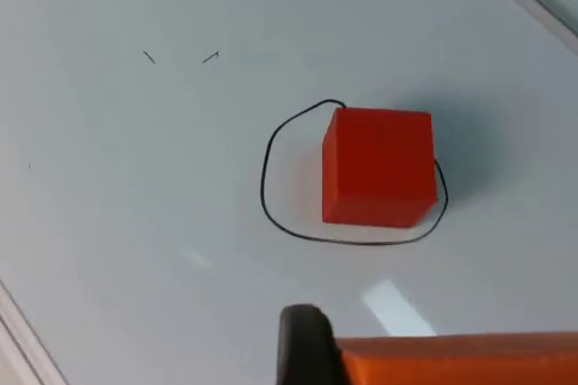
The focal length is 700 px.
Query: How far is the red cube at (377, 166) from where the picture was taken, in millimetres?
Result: Approximately 356 millimetres.
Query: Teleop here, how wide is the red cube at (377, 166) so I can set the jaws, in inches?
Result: Approximately 2.5 inches.
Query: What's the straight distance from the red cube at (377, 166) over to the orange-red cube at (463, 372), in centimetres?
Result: Around 27.3 centimetres, point to point.
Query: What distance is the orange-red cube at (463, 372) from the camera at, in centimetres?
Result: 8.9 centimetres.
